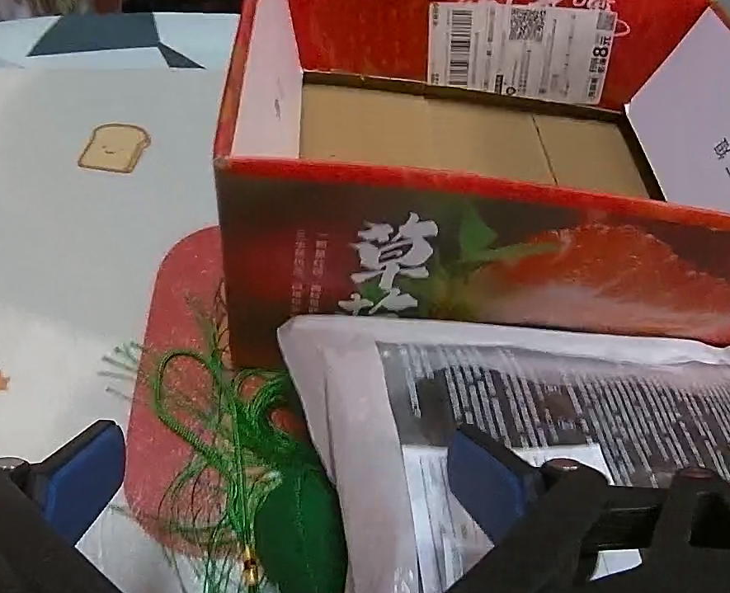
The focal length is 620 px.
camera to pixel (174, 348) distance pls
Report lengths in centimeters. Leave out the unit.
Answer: 27.9
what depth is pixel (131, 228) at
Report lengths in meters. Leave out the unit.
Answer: 0.316
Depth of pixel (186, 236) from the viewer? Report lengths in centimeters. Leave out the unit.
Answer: 31.8
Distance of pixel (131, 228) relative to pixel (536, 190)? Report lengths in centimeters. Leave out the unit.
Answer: 22.2
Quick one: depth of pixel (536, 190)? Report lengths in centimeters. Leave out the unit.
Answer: 18.6
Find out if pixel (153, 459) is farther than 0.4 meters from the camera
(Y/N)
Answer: N.
